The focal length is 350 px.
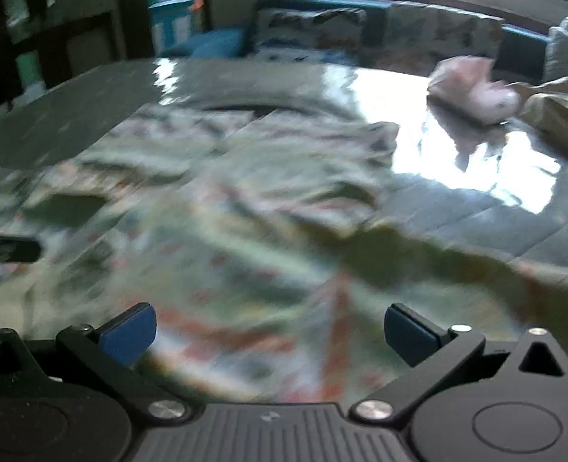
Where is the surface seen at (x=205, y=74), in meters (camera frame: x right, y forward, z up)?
(-0.138, 0.572, 0.276)

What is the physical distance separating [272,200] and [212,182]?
2.30 inches

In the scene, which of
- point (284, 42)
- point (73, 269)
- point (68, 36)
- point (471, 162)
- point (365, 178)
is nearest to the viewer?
point (73, 269)

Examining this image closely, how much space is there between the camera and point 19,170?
347 millimetres

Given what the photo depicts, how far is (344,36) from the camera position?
5.311ft

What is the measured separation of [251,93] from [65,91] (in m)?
0.46

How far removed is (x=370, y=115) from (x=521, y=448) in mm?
407

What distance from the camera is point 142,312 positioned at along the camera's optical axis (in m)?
0.11

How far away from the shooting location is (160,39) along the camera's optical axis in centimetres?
290.4

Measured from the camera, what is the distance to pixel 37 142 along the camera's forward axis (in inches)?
16.09

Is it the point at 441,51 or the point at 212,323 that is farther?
the point at 441,51

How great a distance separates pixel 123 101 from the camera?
0.49m

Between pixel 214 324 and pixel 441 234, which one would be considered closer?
pixel 214 324

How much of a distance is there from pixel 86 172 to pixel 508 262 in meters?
0.37

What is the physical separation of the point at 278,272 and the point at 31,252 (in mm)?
166

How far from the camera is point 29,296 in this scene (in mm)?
182

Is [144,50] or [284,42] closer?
[284,42]

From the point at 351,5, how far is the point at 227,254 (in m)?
1.87

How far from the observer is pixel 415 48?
1.50 m

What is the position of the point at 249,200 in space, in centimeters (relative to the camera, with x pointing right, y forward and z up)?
(-2.6, 26.9, 2.3)

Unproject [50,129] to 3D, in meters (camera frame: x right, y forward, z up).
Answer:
(-0.357, 0.440, 0.154)

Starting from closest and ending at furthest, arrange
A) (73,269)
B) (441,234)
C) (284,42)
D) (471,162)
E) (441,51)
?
(73,269) < (441,234) < (471,162) < (441,51) < (284,42)

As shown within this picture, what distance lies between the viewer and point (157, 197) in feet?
0.88
